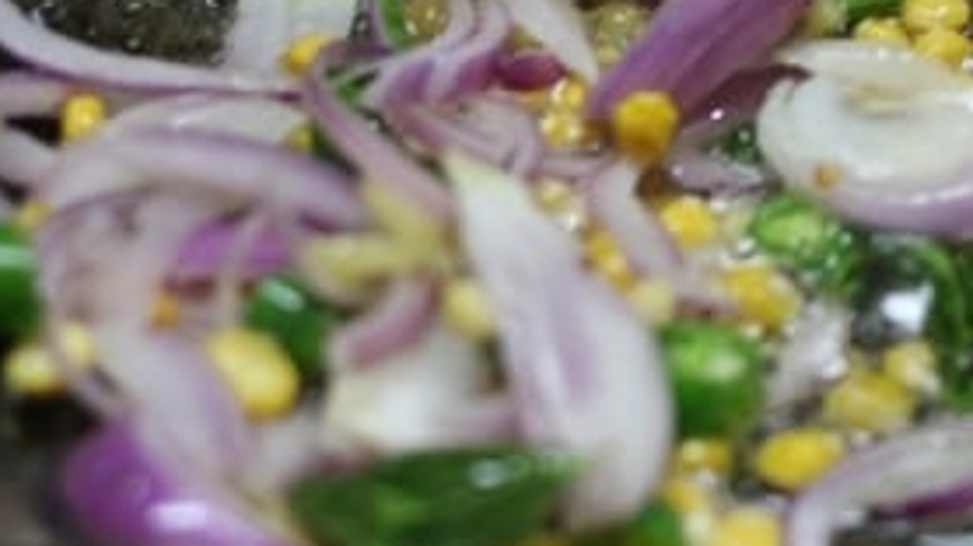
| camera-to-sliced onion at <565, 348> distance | 389 mm |
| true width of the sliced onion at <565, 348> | 14 mm |
